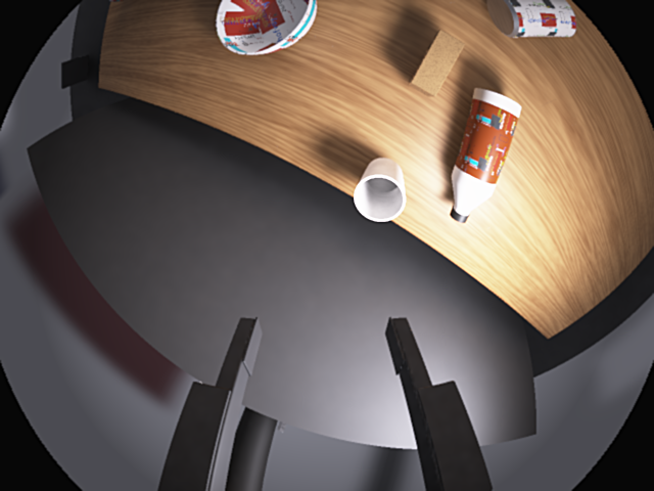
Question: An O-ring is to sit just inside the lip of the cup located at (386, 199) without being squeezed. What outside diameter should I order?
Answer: approx. 59 millimeters

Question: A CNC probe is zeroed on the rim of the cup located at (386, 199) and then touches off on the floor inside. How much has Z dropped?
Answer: approx. 80 millimeters

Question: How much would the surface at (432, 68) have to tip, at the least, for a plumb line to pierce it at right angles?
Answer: approx. 0°

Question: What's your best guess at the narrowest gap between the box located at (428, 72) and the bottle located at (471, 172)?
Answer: approx. 42 millimeters

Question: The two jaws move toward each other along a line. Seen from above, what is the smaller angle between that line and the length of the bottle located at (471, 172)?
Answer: approx. 87°

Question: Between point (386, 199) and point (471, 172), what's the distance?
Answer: approx. 131 millimeters

